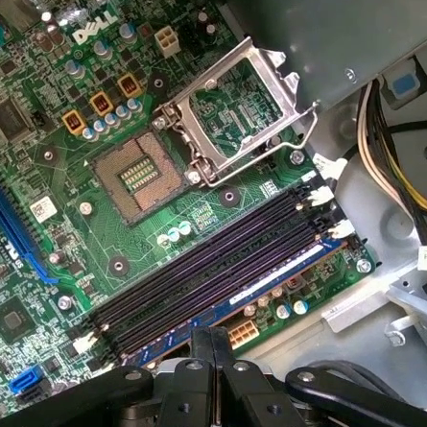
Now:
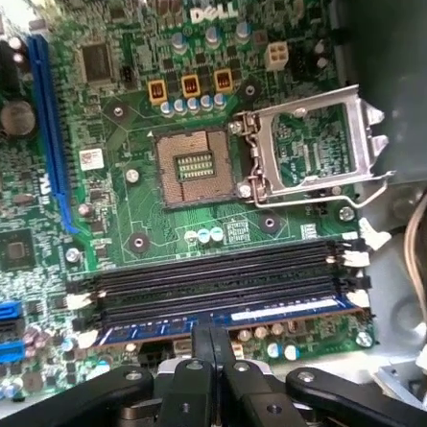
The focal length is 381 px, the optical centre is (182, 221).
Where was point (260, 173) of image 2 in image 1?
[199, 155]
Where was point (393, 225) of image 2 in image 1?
[346, 148]
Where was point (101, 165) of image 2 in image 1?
[54, 211]
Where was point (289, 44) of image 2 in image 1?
[175, 25]
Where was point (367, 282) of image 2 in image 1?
[341, 213]
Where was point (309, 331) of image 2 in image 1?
[309, 280]
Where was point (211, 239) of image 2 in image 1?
[181, 235]
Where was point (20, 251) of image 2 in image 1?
[17, 319]
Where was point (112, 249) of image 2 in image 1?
[98, 282]
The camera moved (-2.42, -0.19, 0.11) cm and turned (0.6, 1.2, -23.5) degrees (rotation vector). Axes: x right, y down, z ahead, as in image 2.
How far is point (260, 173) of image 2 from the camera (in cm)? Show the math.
Match in image 1: (199, 155)
Lens distortion: small
Corrected for the turn = (199, 155) rotated by (-0.6, -1.2, 23.5) degrees = (215, 170)
Shift in x = 215 − 260 = -45 px
Pixels from centre = 215 − 182 = 33 px
Depth = (focal length × move right − pixels from centre × move ahead) ÷ shift = (381 × (-2.42) − 33 × 0.11) ÷ (-45) = (-922.02 − 3.63) ÷ (-45) = -925.65 ÷ (-45) = 20.6 cm
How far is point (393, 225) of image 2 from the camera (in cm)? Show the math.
Match in image 1: (346, 148)
Lens distortion: small
Corrected for the turn = (346, 148) rotated by (-0.6, -1.2, 23.5) degrees = (351, 222)
Shift in x = 351 − 393 = -42 px
Pixels from centre = 351 − 182 = 169 px
Depth = (focal length × move right − pixels from centre × move ahead) ÷ shift = (381 × (-2.42) − 169 × 0.11) ÷ (-42) = (-922.02 − 18.59) ÷ (-42) = -940.61 ÷ (-42) = 22.4 cm
